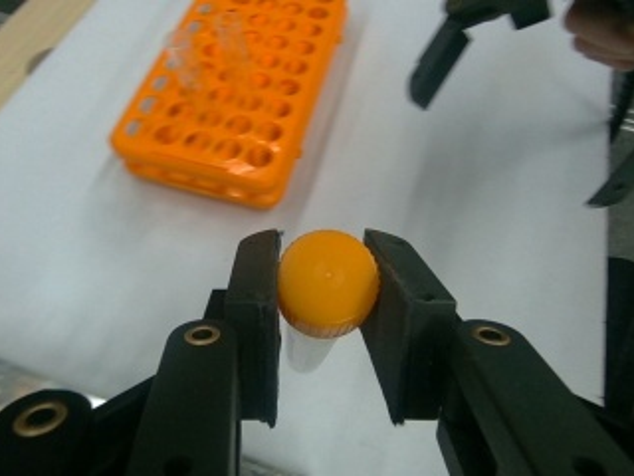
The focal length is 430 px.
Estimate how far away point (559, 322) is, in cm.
28.6
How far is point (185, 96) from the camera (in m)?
0.32
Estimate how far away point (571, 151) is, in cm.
34.8
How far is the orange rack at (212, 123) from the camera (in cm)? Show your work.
Actual size ~ 12.5 cm
Opposite edges: (159, 59), (310, 112)
Size in pixels = sqrt((310 - 159)**2 + (112 - 59)**2) = 160 px
Depth = focal length * actual size / size in pixels = 430 * 12.5 / 160 = 33.6 cm
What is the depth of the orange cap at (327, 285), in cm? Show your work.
Actual size ~ 2.0 cm
Opposite edges: (327, 231), (327, 336)
Size in pixels = 336 - 231 = 105 px
Depth = focal length * actual size / size in pixels = 430 * 2.0 / 105 = 8.2 cm
